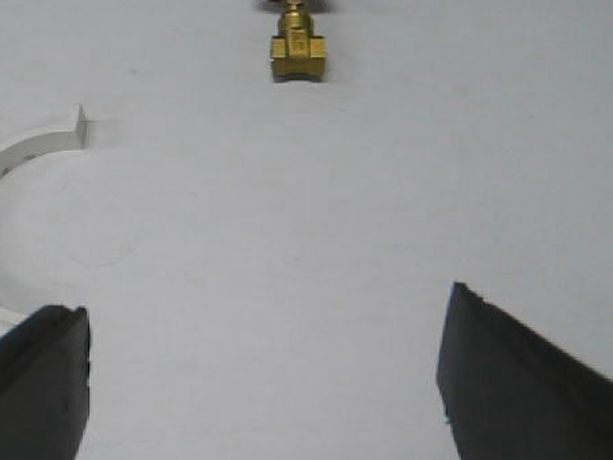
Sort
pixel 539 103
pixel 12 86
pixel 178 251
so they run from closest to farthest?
pixel 178 251
pixel 12 86
pixel 539 103

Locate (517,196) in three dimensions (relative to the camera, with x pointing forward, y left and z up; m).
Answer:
(0.403, -0.124, 0.020)

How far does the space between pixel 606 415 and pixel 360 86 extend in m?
0.367

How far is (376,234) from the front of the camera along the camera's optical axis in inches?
15.22

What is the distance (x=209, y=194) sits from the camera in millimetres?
388

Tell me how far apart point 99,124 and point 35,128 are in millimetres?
39

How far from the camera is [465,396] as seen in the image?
4.39 inches

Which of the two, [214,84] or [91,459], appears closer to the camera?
[91,459]

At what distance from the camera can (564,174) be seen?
1.352 ft

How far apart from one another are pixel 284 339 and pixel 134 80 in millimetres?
191

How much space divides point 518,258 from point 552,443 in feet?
1.028

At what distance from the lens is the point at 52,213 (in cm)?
37.5

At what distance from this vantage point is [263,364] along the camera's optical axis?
0.352 m

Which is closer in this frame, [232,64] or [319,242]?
[319,242]

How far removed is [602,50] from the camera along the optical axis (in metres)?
0.454

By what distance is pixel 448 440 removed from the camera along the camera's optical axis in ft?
1.133

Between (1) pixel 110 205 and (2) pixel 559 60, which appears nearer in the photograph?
(1) pixel 110 205

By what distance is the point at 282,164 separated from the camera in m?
0.400

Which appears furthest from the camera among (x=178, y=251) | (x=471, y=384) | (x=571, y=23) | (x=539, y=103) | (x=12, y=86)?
(x=571, y=23)

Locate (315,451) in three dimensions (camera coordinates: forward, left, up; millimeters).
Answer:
(337, -4, -109)

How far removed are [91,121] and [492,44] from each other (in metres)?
0.268

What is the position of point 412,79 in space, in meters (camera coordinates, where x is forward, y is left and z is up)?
(0.434, -0.069, 0.098)
